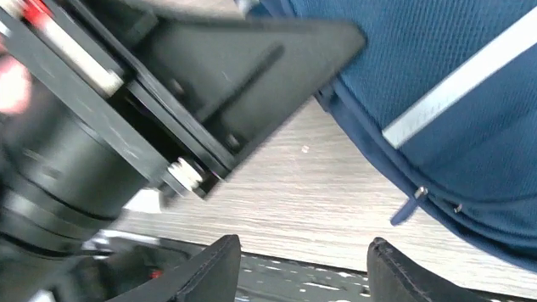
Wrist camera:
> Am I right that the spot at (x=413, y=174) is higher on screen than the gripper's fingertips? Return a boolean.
True
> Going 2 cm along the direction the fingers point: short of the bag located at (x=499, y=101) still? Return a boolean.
True
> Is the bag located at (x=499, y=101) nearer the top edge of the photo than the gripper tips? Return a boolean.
True
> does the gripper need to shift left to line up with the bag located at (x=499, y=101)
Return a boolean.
False
